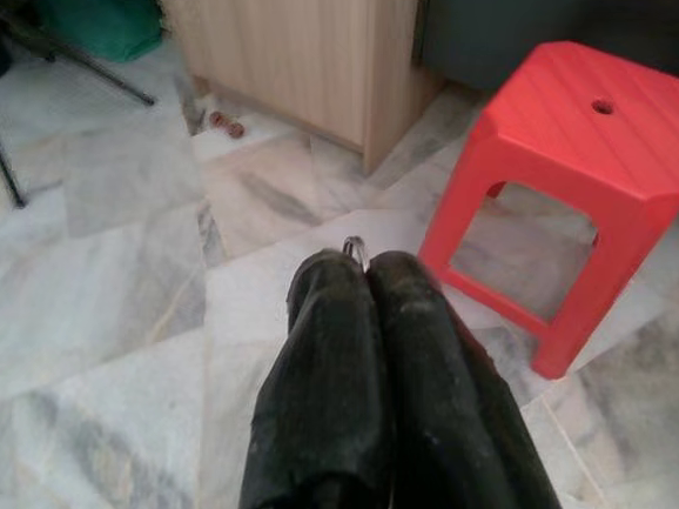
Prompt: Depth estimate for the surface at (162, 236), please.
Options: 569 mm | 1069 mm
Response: 1069 mm

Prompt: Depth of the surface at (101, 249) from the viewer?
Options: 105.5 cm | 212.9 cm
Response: 105.5 cm

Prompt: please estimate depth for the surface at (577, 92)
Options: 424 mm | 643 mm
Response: 643 mm

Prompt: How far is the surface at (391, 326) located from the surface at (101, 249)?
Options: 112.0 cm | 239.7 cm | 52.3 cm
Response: 112.0 cm

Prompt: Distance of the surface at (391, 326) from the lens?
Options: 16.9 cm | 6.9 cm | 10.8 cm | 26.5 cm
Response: 6.9 cm

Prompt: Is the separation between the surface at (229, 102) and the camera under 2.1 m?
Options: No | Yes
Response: Yes

